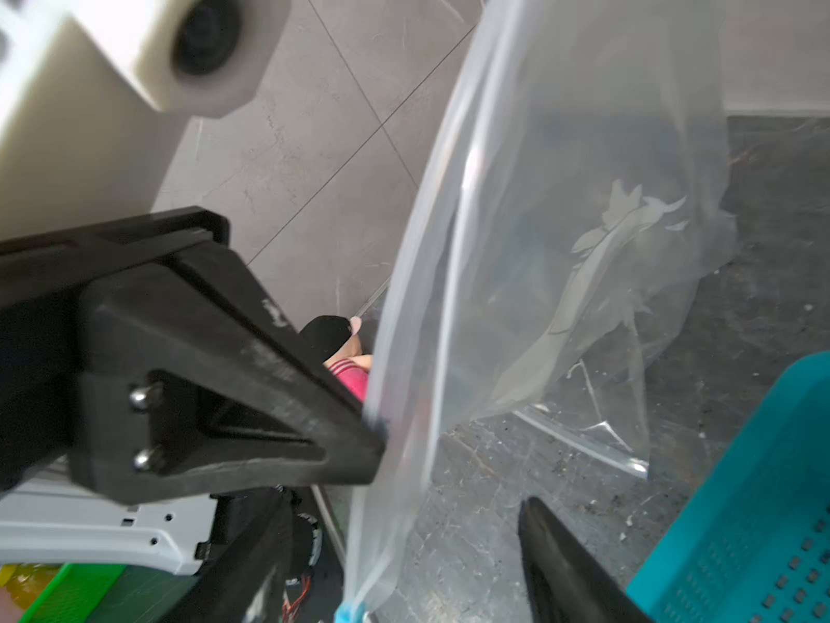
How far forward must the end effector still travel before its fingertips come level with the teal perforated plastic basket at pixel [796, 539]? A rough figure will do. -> Still 9 centimeters.
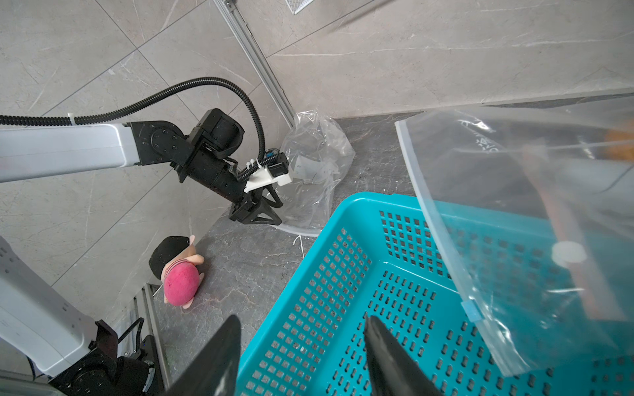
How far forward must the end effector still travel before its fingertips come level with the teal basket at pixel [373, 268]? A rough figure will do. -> Still 19 centimeters.
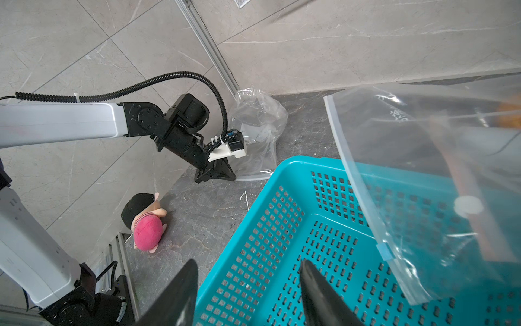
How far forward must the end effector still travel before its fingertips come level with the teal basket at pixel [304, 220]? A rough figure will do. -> Still 19 centimeters.
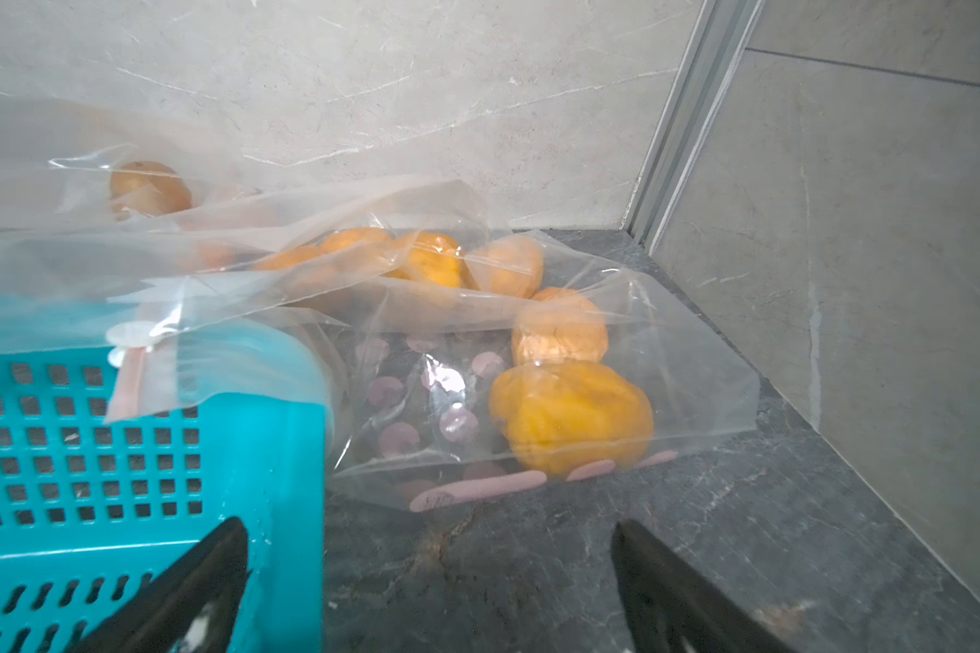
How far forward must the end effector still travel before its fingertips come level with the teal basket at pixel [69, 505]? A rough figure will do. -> Still 5 centimeters.
